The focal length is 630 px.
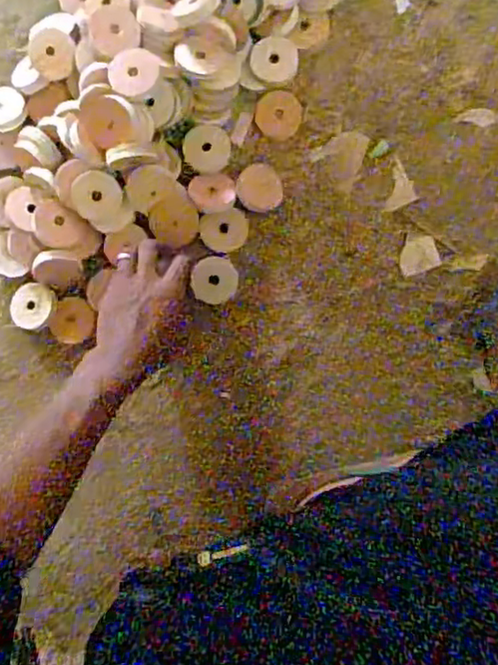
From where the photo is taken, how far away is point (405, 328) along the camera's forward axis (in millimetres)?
669

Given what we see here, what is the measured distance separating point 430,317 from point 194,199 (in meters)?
0.285

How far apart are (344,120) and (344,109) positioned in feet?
0.038

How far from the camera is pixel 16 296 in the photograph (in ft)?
2.237

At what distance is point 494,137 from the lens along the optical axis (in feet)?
2.183

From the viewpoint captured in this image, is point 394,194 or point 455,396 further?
point 394,194

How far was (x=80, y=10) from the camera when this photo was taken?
675 millimetres

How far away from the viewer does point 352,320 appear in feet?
2.226

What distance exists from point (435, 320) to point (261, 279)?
19.3 cm

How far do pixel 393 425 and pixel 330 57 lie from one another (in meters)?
0.398

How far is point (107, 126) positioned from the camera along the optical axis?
62.6 cm

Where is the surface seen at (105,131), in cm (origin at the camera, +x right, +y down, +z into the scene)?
(-14.2, -19.9, 62.7)

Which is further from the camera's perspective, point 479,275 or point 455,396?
point 479,275

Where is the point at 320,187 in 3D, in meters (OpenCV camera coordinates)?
(0.080, -0.162, 0.700)

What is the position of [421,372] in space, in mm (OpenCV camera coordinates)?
(176, 41, 633)

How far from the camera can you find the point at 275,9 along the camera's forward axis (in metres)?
0.660

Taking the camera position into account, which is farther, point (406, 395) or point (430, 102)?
point (430, 102)

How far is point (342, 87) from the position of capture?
0.686m

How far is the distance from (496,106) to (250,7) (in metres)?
0.278

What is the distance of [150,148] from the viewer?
65.1cm

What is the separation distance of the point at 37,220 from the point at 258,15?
0.315 metres
